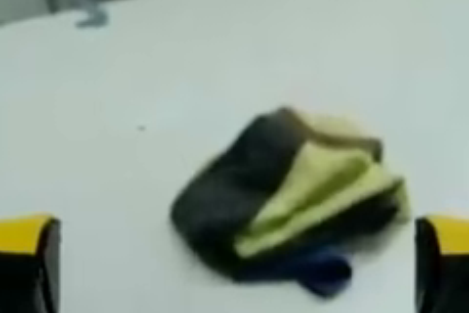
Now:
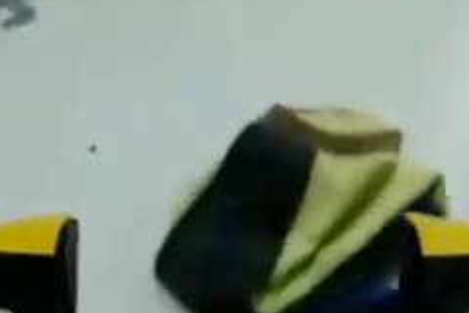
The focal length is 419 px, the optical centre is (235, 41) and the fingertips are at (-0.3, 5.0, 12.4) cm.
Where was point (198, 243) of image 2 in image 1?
[205, 194]
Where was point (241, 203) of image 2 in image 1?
[239, 170]
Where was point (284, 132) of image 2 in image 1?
[282, 124]
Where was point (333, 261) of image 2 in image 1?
[303, 223]
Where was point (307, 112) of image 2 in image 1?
[307, 114]
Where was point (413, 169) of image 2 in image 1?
[383, 170]
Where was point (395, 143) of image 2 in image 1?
[374, 150]
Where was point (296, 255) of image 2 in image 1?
[273, 213]
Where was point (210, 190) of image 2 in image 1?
[220, 160]
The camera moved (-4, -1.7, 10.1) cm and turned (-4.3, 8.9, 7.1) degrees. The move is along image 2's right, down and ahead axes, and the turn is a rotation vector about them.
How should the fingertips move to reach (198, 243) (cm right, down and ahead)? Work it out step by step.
Same point in image 1: (205, 194)
Lens distortion: too large to triangulate
Depth by eye ≈ 24.0 cm
Right of the camera ≈ -2.3 cm
Down from the camera ≈ 12.7 cm
Offset = (right, down, depth) - fingertips = (-2.3, 12.7, 24.0) - (-0.3, 5.0, 12.4) = (-2.0, 7.7, 11.6) cm
Between the fingers? no
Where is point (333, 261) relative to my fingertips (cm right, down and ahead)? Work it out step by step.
Same point in image 1: (303, 223)
Lens distortion: too large to triangulate
Depth by eye ≈ 23.2 cm
Right of the camera ≈ 6.2 cm
Down from the camera ≈ 13.8 cm
Offset = (right, down, depth) - fingertips = (6.2, 13.8, 23.2) - (-0.3, 5.0, 12.4) = (6.5, 8.8, 10.8) cm
Between the fingers? no
